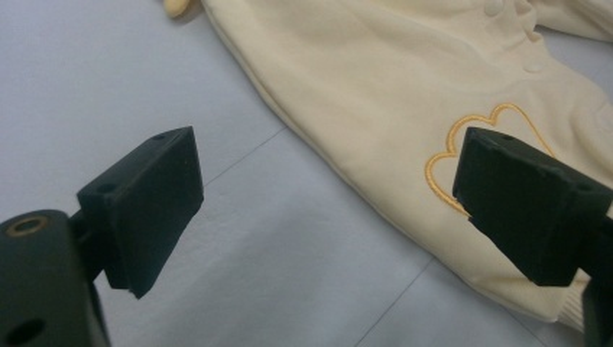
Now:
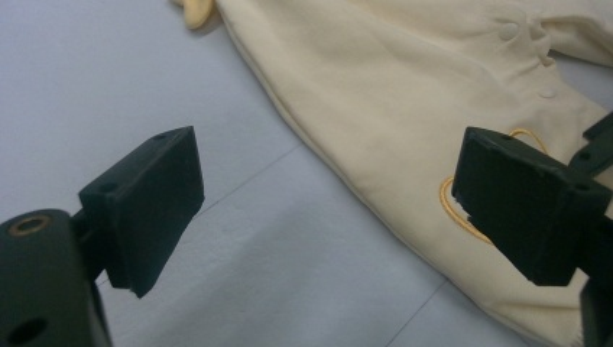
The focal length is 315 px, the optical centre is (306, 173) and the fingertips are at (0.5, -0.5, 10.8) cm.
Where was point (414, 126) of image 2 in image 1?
[398, 105]
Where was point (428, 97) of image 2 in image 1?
[412, 76]
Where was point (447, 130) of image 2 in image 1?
[431, 108]
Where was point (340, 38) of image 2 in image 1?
[321, 19]
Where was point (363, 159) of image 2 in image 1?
[347, 140]
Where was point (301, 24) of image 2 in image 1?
[282, 7]
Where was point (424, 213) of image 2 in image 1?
[409, 191]
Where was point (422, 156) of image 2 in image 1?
[407, 135]
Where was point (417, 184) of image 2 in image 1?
[401, 162]
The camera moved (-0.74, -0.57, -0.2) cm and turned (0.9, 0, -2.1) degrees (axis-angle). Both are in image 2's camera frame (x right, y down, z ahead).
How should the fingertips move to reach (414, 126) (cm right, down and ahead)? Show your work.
Same point in image 1: (398, 105)
Lens distortion: small
With the camera's turn undone = (398, 105) rotated by (-0.9, 0, 2.1) degrees = (400, 114)
Shift in x = 400 - 414 = -14 px
Pixels from centre = 400 - 306 = 94 px
Depth = (focal length × move right - pixels from centre × move ahead) / shift = (315 × (-0.74) - 94 × (-0.2)) / (-14) = (-233.1 - (-18.8)) / (-14) = -214.3 / (-14) = 15.3 cm
Right of the camera = (x - centre x) × depth / focal length = (414 - 306) × 15.3 / 315 = 5.2 cm
Down from the camera = (y - centre y) × depth / focal length = (126 - 173) × 15.3 / 315 = -2.3 cm
Offset = (right, down, depth) - fingertips = (5.2, -2.3, 15.3) - (0.5, -0.5, 10.8) = (4.7, -1.8, 4.5) cm
If I closed now, would that point be between the fingertips? no
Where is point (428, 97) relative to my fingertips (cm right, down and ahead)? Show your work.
Same point in image 1: (412, 76)
Lens distortion: small
With the camera's turn undone = (412, 76) rotated by (-0.9, 0, 2.1) degrees = (415, 85)
Shift in x = 415 - 428 = -13 px
Pixels from centre = 415 - 306 = 109 px
Depth = (focal length × move right - pixels from centre × move ahead) / shift = (315 × (-0.74) - 109 × (-0.2)) / (-13) = (-233.1 - (-21.8)) / (-13) = -211.3 / (-13) = 16.3 cm
Right of the camera = (x - centre x) × depth / focal length = (428 - 306) × 16.3 / 315 = 6.3 cm
Down from the camera = (y - centre y) × depth / focal length = (97 - 173) × 16.3 / 315 = -3.9 cm
Offset = (right, down, depth) - fingertips = (6.3, -3.9, 16.3) - (0.5, -0.5, 10.8) = (5.8, -3.4, 5.5) cm
If I closed now, would that point be between the fingertips? no
